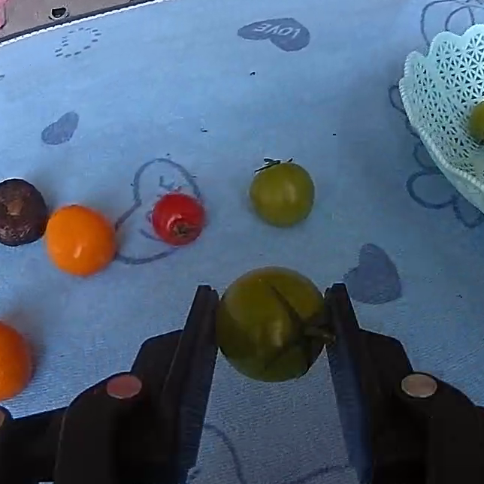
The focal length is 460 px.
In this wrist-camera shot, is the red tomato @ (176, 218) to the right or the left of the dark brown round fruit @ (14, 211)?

right

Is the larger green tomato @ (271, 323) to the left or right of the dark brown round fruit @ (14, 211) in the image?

right

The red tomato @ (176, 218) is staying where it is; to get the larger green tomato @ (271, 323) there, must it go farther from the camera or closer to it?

farther

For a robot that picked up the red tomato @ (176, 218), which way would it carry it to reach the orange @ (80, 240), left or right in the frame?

left

